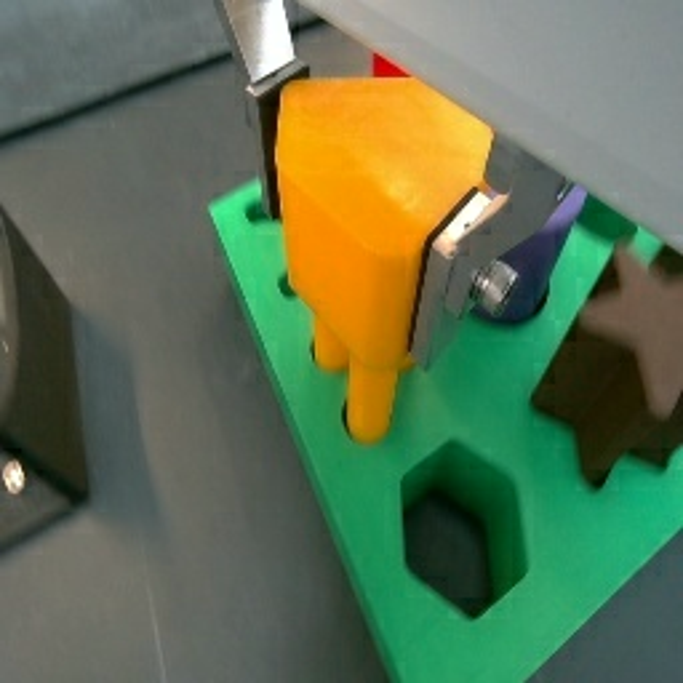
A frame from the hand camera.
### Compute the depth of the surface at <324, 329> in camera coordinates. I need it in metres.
Roughly 0.185 metres.

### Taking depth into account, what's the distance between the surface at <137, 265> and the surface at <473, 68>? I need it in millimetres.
Roughly 282 millimetres.

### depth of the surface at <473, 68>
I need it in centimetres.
Roughly 7.2 centimetres.

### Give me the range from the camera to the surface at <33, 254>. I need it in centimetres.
Roughly 25.5 centimetres.

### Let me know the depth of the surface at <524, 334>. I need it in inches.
Roughly 8.0 inches.

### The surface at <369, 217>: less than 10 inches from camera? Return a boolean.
True

